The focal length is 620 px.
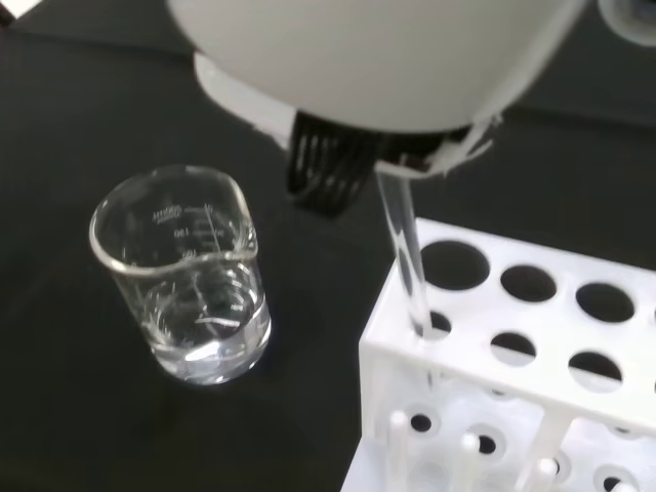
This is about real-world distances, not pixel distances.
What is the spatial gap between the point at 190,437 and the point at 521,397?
0.164 metres

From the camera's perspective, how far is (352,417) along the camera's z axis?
1.019ft

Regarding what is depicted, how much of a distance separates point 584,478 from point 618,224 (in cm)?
16.9

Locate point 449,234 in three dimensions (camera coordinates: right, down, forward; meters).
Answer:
(0.053, -0.006, 0.278)

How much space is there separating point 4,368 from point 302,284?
0.169m

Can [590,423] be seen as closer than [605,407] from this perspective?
No

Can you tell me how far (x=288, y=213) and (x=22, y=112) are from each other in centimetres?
25.9

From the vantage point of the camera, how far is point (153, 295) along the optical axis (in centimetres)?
27.2

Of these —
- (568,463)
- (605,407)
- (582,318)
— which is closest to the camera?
(605,407)

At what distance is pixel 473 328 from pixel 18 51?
52.4cm

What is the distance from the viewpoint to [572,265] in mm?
263

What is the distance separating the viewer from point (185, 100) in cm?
51.0

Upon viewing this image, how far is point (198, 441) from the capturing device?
30.8cm

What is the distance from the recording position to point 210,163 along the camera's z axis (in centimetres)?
45.4

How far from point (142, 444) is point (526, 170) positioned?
0.967ft

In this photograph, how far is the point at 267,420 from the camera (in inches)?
12.31

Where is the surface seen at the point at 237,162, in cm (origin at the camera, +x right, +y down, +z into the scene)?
(-6.8, -6.1, 45.3)

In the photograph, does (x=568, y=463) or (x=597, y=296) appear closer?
(x=568, y=463)

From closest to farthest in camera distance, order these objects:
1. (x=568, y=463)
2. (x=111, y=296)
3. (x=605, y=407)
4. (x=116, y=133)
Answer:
(x=605, y=407)
(x=568, y=463)
(x=111, y=296)
(x=116, y=133)

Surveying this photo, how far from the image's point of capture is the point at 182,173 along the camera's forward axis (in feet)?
0.987

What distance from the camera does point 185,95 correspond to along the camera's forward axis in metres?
0.516

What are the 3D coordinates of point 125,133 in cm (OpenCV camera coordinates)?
(-15.8, -8.7, 48.4)
